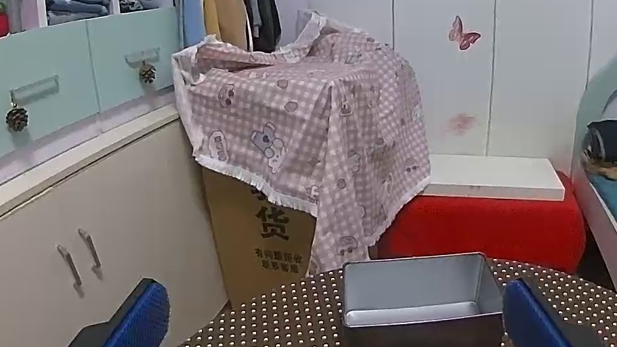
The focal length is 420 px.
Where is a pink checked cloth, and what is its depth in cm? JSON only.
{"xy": [320, 122], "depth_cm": 96.9}
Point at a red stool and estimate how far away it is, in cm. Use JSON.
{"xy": [534, 232], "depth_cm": 136.2}
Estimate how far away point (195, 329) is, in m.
1.18
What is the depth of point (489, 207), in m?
1.38
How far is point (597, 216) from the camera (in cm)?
123.3
